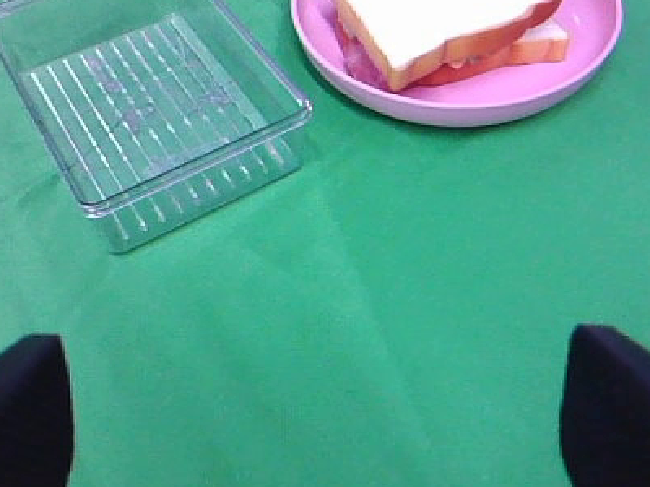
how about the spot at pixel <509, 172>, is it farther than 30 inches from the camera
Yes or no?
no
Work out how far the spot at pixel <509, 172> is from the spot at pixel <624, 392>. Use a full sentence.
The vector from the spot at pixel <509, 172> to the spot at pixel <624, 392> has a length of 15 inches.
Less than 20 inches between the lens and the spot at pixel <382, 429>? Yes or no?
yes
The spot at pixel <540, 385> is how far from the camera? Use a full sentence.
The estimated depth of the spot at pixel <540, 385> from the camera is 15 inches.
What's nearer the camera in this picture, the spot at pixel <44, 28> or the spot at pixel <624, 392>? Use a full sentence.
The spot at pixel <44, 28> and the spot at pixel <624, 392> differ in depth, and the closer of them is the spot at pixel <624, 392>.
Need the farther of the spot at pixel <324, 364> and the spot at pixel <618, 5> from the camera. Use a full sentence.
Looking at the spot at pixel <324, 364> and the spot at pixel <618, 5>, the one further back is the spot at pixel <618, 5>.
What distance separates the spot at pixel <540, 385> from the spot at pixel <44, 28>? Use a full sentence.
The 3D distance between the spot at pixel <540, 385> and the spot at pixel <44, 28> comes to 15 inches.
